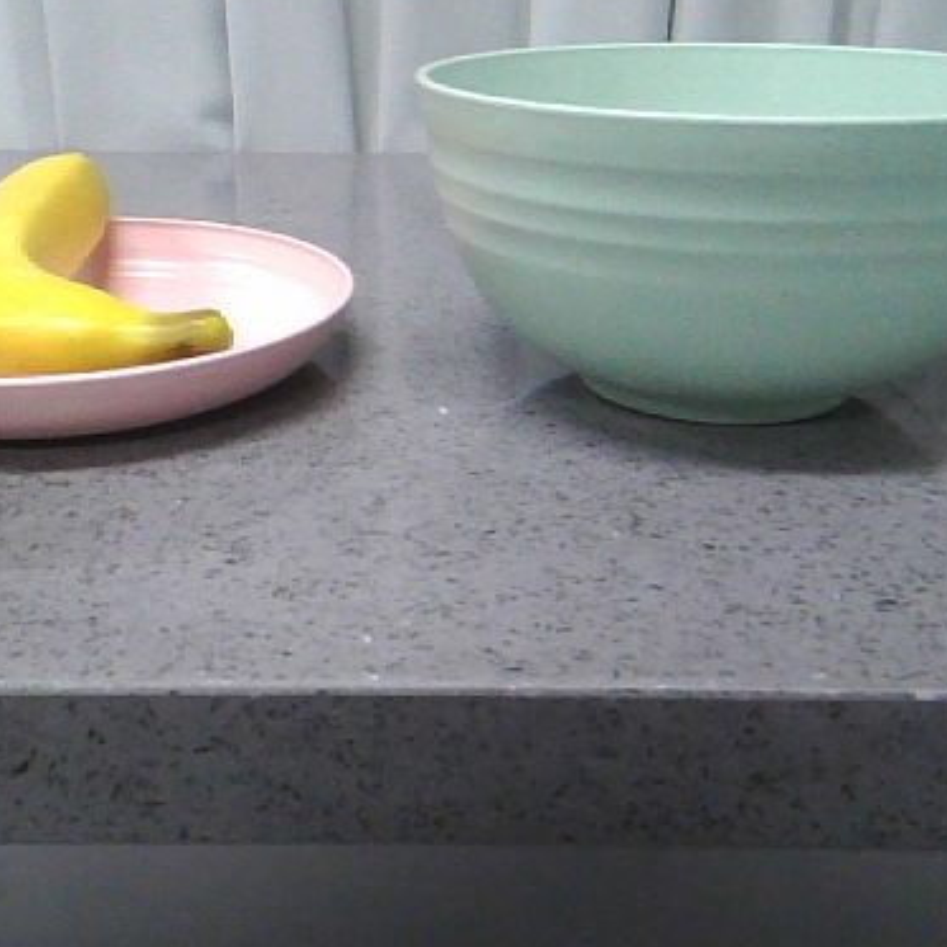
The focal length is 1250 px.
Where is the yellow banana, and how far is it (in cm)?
(1, 293), 35.8 cm
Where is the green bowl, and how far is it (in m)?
(686, 232), 0.308 m
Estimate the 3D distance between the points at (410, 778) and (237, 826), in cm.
3.8
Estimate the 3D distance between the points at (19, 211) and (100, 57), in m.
0.433
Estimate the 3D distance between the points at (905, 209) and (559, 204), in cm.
8.3
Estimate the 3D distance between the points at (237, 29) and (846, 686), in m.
0.677
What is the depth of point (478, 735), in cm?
25.4
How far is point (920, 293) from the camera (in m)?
0.318
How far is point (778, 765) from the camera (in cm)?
25.7
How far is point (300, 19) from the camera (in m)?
0.795
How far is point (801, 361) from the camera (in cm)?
32.9
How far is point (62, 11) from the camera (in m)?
0.800
